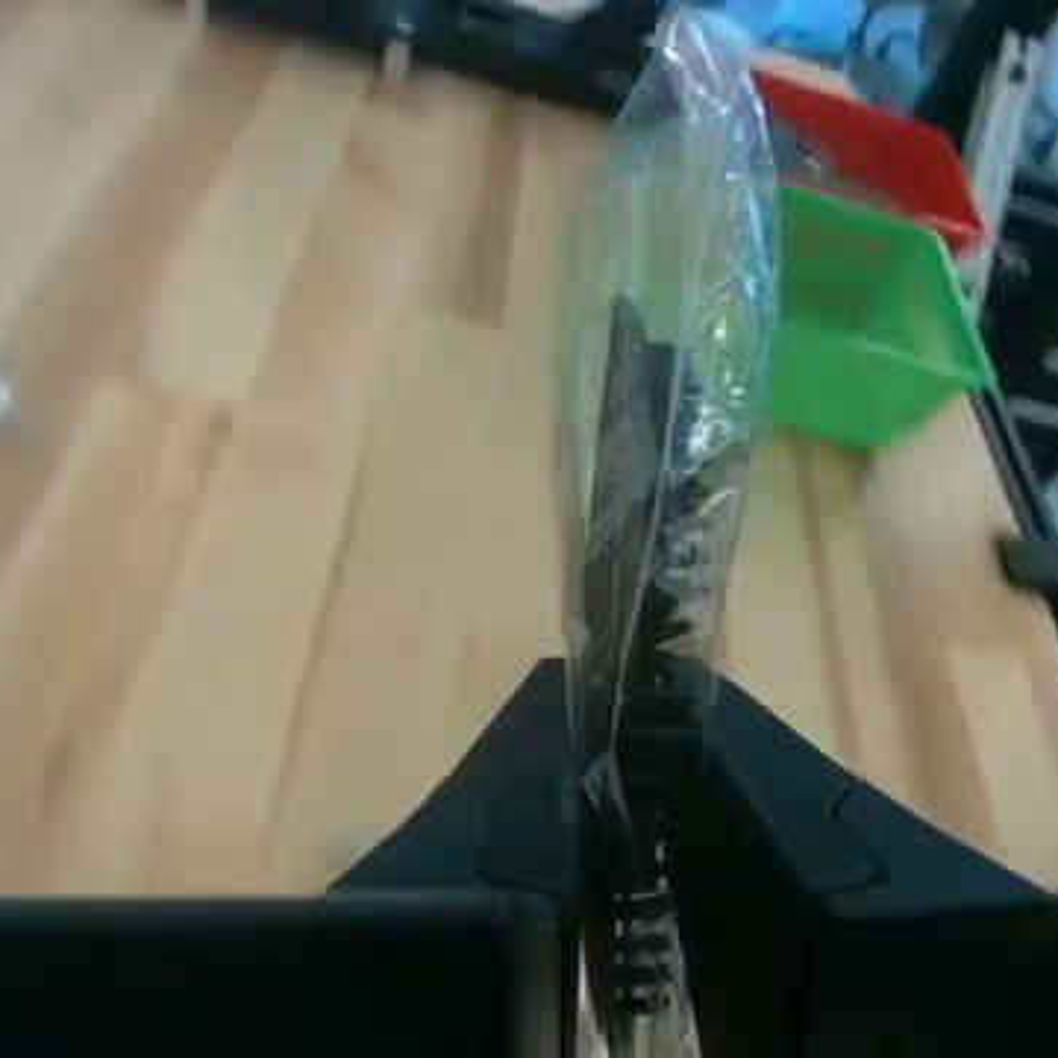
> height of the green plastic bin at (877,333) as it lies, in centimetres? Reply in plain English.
It's 5.7 centimeters tall.
